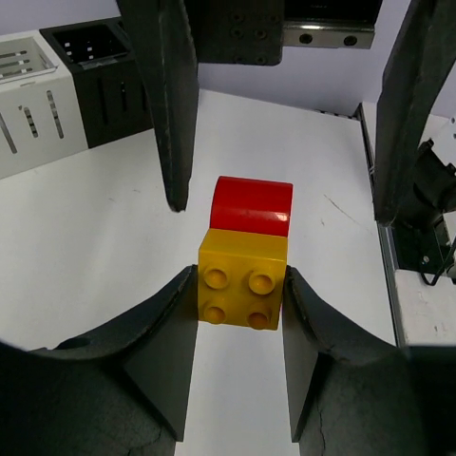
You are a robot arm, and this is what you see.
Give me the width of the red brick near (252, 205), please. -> 3.1 centimetres
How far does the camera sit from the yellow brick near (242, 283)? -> 13.4 centimetres
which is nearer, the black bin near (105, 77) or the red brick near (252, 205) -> The red brick
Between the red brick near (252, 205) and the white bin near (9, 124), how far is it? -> 44.5 centimetres
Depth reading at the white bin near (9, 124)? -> 45.3 centimetres
